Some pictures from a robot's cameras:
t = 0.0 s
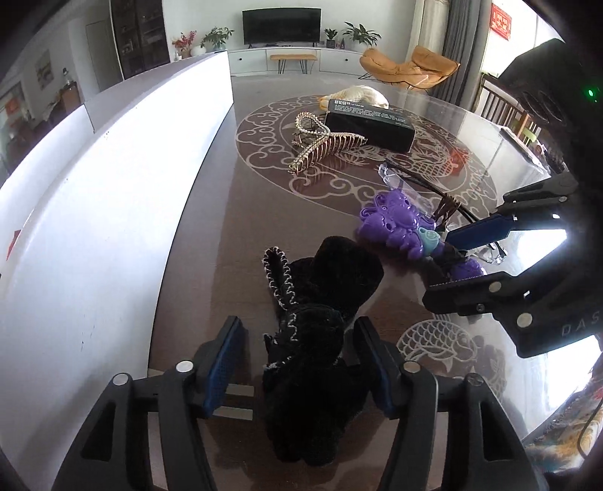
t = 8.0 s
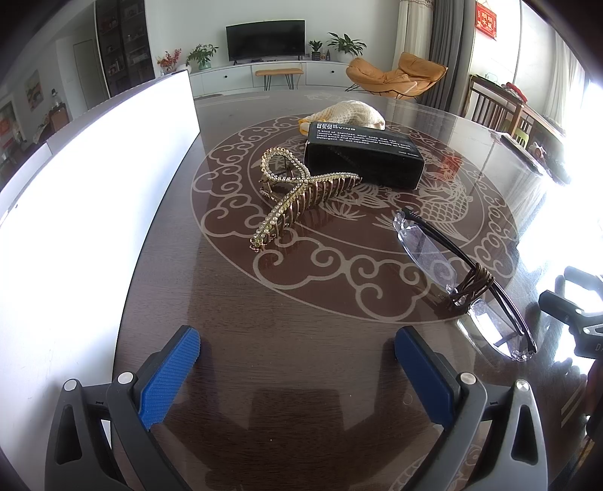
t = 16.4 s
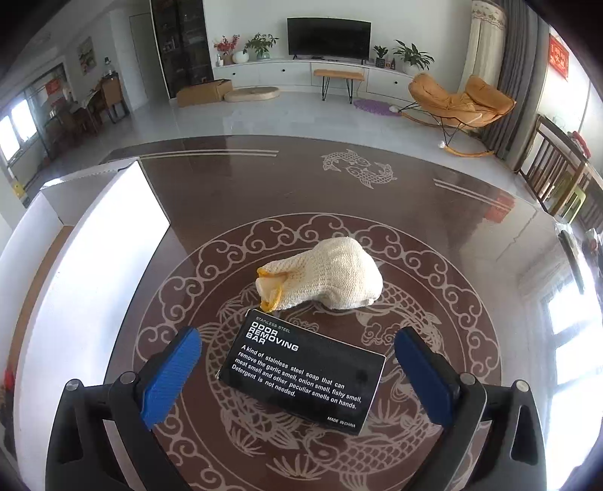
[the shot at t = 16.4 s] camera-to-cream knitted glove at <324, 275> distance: 16.9cm
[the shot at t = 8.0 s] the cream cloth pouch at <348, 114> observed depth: 21.7cm
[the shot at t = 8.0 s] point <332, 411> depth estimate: 9.4cm
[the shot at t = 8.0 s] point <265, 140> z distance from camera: 24.8cm
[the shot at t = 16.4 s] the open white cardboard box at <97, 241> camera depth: 15.0cm
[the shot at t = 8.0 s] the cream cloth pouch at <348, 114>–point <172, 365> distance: 27.4cm
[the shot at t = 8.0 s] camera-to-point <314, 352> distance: 11.2cm
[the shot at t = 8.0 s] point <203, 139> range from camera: 26.2cm
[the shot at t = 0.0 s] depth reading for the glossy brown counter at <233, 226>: 16.9cm
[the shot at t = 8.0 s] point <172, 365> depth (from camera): 8.0cm
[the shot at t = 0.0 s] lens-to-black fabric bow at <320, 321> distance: 9.6cm
